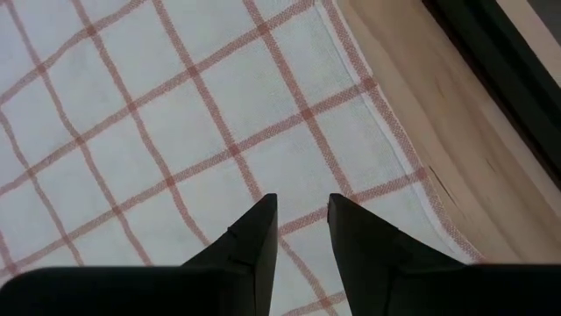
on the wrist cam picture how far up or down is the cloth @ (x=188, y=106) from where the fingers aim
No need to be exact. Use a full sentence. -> Relative to where the jaws point in the wrist view, the cloth is 2 centimeters up.
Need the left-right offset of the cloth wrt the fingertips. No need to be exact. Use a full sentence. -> Compared with the fingertips, the cloth sits off to the side by 8 centimeters to the left.
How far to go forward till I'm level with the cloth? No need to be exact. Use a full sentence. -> Moving straight along its axis, the tool tip reaches the level of the cloth after 11 centimeters.
